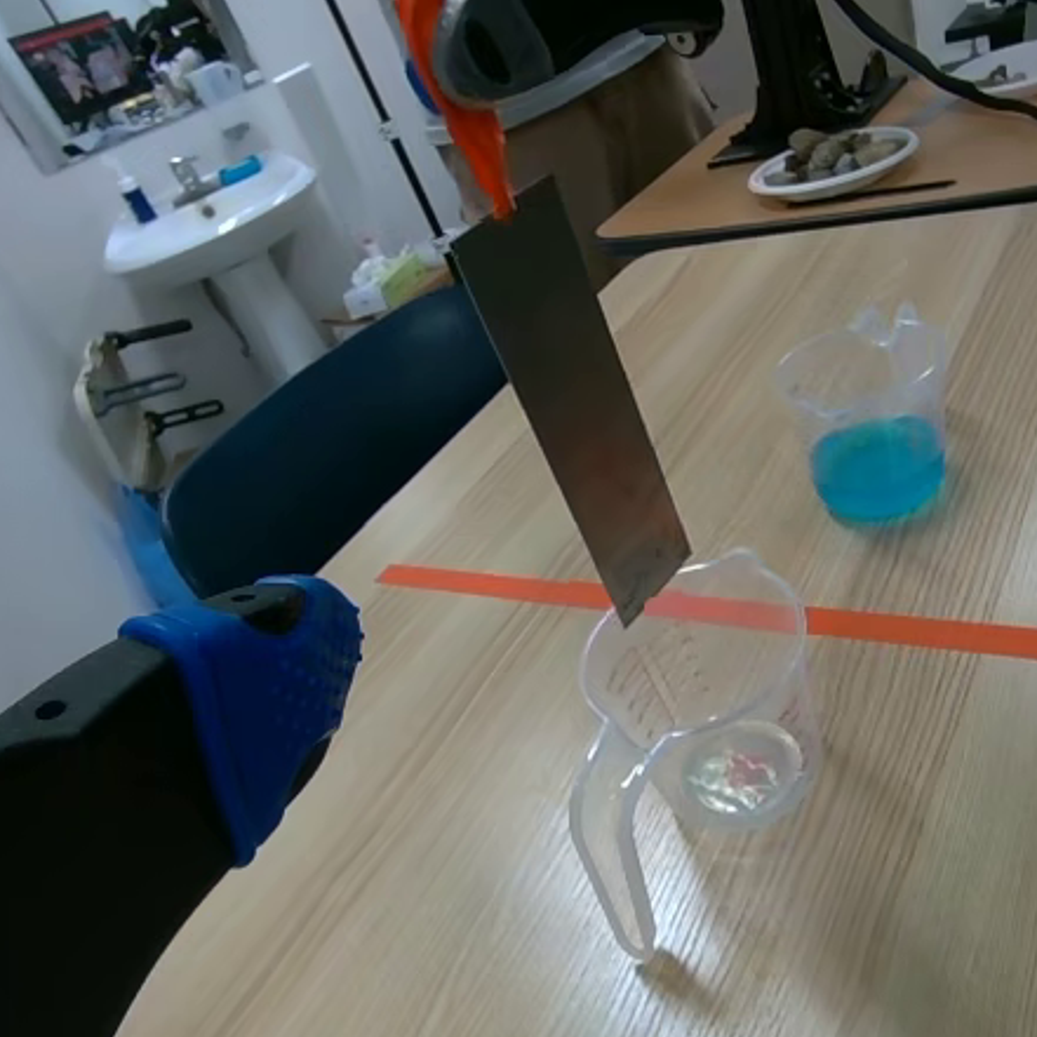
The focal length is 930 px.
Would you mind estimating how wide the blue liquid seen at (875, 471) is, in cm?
7.2 cm.
